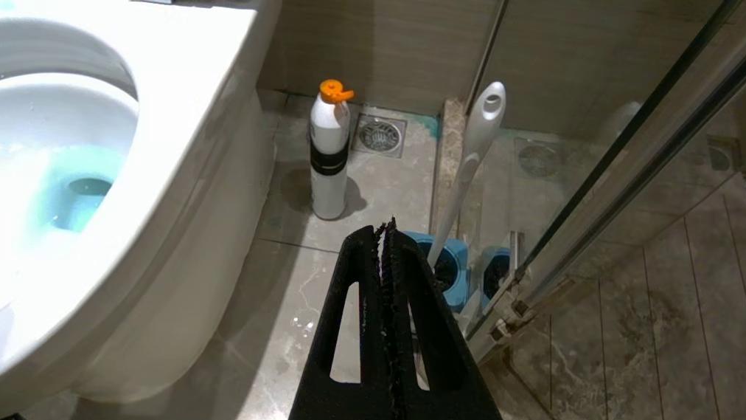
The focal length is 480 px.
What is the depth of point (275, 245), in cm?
83.6
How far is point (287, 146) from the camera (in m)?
0.943
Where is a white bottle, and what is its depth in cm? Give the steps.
Pixel: (331, 109)
Endpoints: (310, 147), (348, 150)
Apparent size = sqrt((348 - 310)^2 + (150 - 147)^2) = 38 px
Physical size ≈ 5.7 cm
Distance = focal length * physical size / apparent size = 480 * 5.7 / 38 = 72.0 cm
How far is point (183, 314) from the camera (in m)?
0.662
